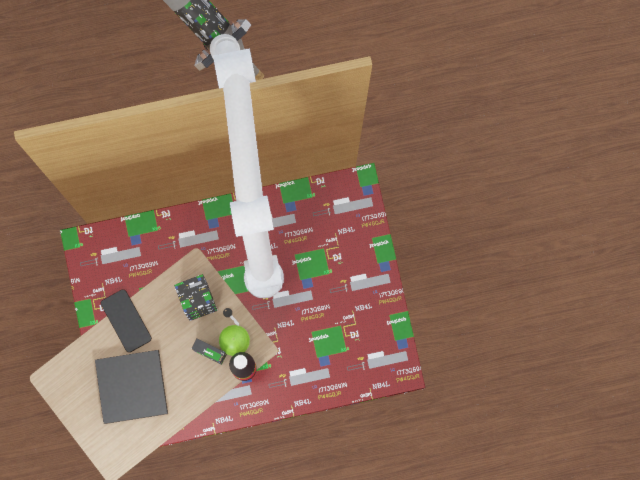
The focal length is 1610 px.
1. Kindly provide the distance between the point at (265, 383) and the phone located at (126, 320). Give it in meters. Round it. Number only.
0.4
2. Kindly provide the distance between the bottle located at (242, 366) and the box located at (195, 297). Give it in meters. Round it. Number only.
0.2
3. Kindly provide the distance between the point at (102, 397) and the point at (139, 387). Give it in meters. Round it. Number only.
0.1
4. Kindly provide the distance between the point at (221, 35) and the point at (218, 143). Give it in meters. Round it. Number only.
0.5
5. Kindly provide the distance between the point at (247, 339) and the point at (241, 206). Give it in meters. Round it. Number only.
0.6
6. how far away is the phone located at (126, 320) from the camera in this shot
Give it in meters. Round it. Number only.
3.9
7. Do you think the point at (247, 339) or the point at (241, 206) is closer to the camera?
point at (241, 206)
